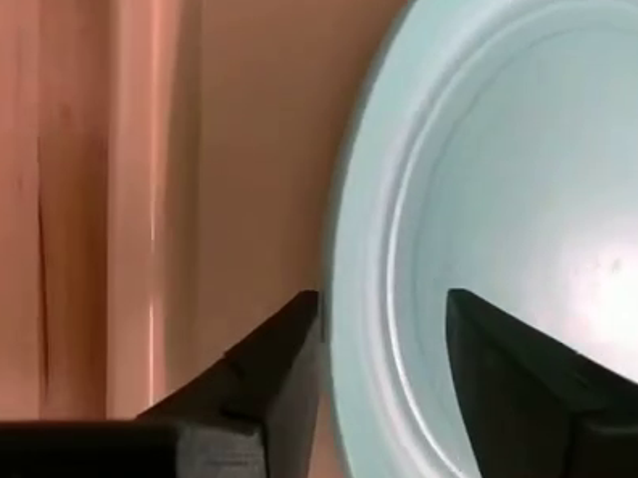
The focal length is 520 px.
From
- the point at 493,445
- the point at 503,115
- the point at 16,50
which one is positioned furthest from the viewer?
the point at 503,115

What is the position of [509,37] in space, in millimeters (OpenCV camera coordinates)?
(52, -55, 138)

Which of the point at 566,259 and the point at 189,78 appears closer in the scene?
the point at 189,78

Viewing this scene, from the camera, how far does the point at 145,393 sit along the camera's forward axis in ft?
0.423

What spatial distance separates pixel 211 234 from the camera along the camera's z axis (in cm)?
13.6

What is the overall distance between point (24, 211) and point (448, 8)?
0.113m

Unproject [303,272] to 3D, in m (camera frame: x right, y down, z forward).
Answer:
(-0.004, 0.009, 0.145)

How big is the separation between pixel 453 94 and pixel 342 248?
2.00 inches

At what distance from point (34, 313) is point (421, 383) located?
0.097 metres

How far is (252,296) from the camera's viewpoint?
14.2 cm

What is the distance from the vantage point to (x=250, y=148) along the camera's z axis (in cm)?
13.6

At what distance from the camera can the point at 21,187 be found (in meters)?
0.120

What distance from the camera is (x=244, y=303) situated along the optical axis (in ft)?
0.463

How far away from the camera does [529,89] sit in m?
0.143

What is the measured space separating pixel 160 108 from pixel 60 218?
0.035 m

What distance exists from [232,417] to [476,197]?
102mm

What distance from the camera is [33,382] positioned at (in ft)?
0.415

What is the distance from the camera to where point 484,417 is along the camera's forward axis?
0.277ft

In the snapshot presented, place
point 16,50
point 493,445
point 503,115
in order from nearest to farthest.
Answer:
1. point 493,445
2. point 16,50
3. point 503,115

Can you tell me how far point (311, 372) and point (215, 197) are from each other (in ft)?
0.212

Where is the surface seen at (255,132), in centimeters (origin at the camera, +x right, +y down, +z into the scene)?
(-1.6, -2.8, 13.6)

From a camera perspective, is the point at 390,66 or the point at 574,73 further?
the point at 574,73

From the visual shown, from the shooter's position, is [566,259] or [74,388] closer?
[74,388]
